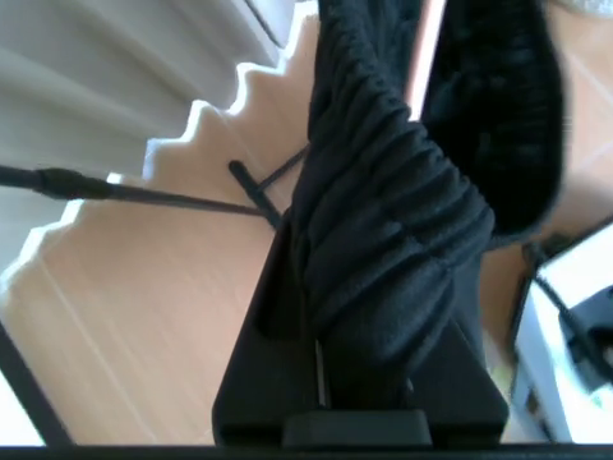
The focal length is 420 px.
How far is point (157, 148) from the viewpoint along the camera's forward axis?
1.422 m

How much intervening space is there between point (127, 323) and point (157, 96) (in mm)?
789

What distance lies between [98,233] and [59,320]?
14.40 inches

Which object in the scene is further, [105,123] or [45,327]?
[45,327]

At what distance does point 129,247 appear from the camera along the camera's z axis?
1.459 metres

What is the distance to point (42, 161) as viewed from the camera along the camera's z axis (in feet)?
3.465

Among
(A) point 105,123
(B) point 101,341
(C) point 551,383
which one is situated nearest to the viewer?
(C) point 551,383

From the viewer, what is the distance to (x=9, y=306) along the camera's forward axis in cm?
158.8

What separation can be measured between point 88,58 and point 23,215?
655mm

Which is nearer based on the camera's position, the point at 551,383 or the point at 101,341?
the point at 551,383

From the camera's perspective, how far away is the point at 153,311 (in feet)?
4.684

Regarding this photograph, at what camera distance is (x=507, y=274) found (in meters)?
1.132

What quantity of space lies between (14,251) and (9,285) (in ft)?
0.865

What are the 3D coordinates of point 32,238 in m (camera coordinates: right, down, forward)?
(-0.954, 0.029, 1.440)

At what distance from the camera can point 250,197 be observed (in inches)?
51.59

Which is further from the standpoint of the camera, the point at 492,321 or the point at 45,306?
the point at 45,306

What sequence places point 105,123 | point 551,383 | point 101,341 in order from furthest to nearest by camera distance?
point 101,341
point 105,123
point 551,383

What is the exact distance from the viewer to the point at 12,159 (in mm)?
977

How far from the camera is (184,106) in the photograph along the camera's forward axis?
131.8 centimetres

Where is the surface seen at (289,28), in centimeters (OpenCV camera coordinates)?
(-5.0, -61.3, 127.0)

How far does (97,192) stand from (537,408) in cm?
91.0

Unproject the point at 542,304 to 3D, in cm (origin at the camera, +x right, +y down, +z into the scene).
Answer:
(48.6, 15.4, 85.2)

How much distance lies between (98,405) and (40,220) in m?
0.681
